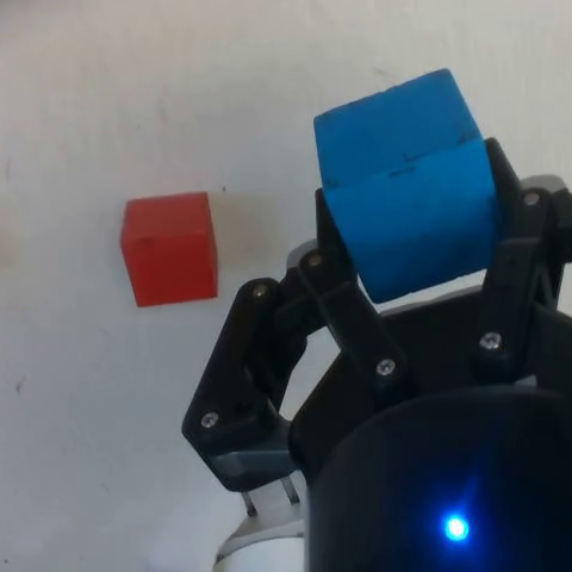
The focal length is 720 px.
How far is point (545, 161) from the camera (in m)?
0.472
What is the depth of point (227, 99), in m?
0.421
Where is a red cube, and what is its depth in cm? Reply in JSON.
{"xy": [167, 232], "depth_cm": 41.6}
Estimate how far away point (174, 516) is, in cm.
63.4
